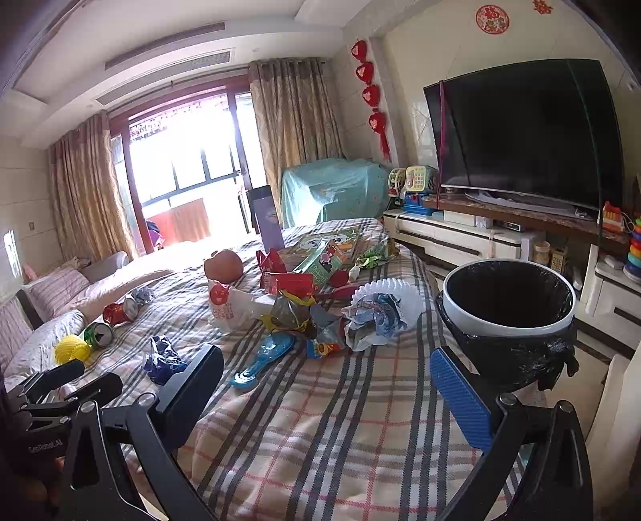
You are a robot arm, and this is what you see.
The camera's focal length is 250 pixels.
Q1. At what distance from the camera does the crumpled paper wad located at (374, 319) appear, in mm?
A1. approximately 245 mm

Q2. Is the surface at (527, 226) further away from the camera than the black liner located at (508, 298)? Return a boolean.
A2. true

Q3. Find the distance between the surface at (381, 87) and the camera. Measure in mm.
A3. approximately 1598 mm

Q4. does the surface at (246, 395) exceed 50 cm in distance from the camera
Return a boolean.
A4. false

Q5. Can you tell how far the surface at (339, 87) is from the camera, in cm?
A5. approximately 229.6 cm

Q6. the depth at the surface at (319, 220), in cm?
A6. approximately 183.7 cm

